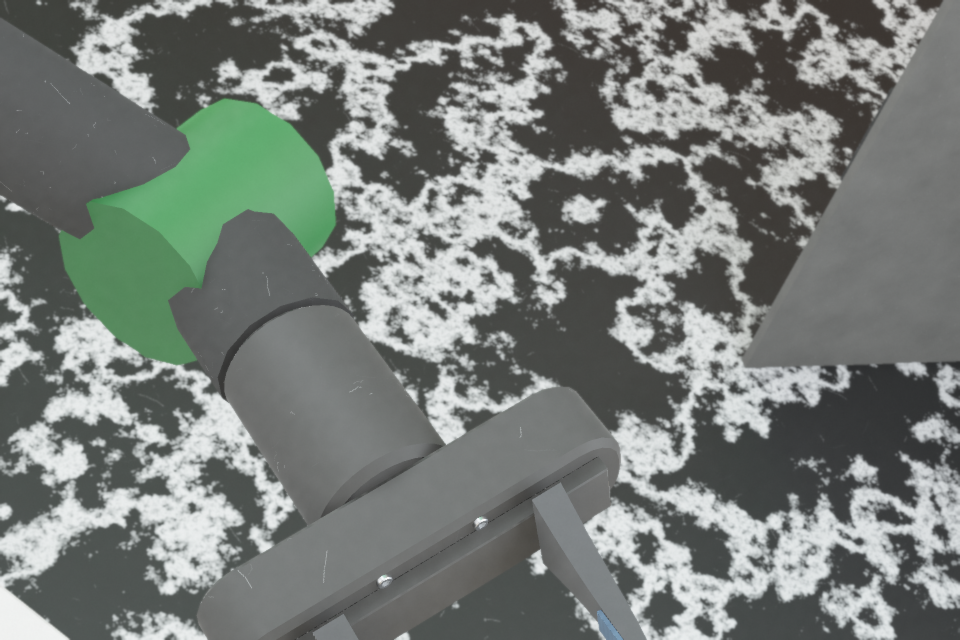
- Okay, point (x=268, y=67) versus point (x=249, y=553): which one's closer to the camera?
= point (x=249, y=553)
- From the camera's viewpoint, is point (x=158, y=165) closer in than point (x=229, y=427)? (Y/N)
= Y.
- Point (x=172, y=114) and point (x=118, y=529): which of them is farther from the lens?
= point (x=172, y=114)
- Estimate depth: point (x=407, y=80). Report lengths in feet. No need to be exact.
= 7
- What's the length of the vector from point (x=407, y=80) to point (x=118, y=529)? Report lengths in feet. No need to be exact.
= 3
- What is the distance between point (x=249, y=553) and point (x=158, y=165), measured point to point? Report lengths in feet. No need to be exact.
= 4
